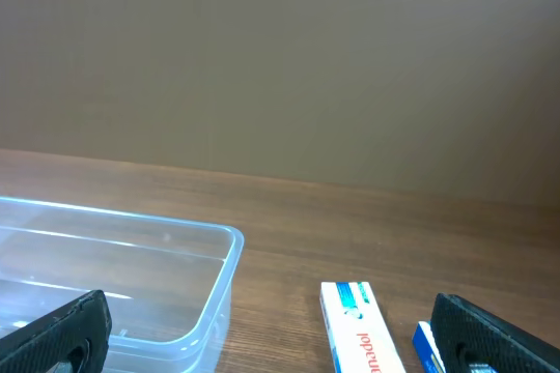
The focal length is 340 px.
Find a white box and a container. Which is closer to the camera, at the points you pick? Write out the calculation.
White box: at (362, 346), depth ≈ 28.5 cm
Container: at (39, 252), depth ≈ 32.8 cm
Comparison: 28.5 < 32.8
Closer to the camera: white box
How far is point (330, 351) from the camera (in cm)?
30.4
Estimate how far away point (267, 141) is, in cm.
61.4
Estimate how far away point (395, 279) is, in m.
0.402
